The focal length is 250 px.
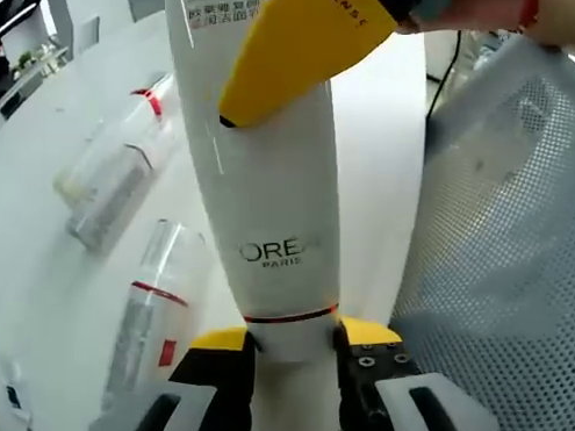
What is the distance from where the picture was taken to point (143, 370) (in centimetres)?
8.5

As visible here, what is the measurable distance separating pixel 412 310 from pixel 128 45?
787 millimetres

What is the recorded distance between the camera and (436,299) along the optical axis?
0.128 meters

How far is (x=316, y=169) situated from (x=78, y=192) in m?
0.185

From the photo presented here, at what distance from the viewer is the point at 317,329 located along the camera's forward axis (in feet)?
0.308

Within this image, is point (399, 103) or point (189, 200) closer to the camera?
point (189, 200)

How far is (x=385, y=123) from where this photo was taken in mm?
213

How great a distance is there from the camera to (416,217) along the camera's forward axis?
15.9cm

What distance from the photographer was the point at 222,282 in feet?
0.452

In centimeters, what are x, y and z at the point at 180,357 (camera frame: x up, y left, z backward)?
(-7.9, 6.0, -11.2)

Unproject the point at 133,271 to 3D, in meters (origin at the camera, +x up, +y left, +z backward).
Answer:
(-0.038, 0.103, -0.139)

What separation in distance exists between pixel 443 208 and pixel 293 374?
15.3 centimetres

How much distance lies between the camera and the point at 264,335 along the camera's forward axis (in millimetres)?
94

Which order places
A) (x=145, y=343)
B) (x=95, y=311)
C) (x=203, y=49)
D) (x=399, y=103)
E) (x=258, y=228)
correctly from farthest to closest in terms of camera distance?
(x=399, y=103) → (x=95, y=311) → (x=145, y=343) → (x=258, y=228) → (x=203, y=49)

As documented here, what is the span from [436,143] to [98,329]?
0.316 meters

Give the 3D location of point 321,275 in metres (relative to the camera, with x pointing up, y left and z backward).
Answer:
(-0.021, -0.012, -0.083)

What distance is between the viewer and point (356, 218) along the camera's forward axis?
0.522ft

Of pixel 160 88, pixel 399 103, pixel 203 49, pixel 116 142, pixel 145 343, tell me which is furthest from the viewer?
pixel 399 103

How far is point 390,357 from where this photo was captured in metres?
0.072

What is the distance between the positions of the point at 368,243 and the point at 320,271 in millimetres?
79

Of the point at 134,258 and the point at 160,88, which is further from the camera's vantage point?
the point at 160,88

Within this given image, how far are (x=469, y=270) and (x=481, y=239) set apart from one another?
0.021m

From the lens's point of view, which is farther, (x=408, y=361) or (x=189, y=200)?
(x=189, y=200)
